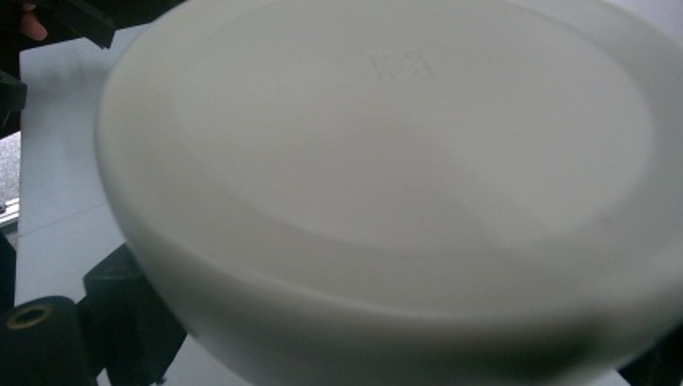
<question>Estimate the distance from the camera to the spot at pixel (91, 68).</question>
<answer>13.0 inches</answer>
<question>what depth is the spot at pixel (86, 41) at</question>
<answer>14.2 inches</answer>
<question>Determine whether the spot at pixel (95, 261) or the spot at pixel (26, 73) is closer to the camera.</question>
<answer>the spot at pixel (95, 261)</answer>
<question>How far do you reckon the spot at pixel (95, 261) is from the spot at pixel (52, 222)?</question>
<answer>1.9 inches</answer>
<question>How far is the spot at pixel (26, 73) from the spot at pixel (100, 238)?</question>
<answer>9.3 inches</answer>
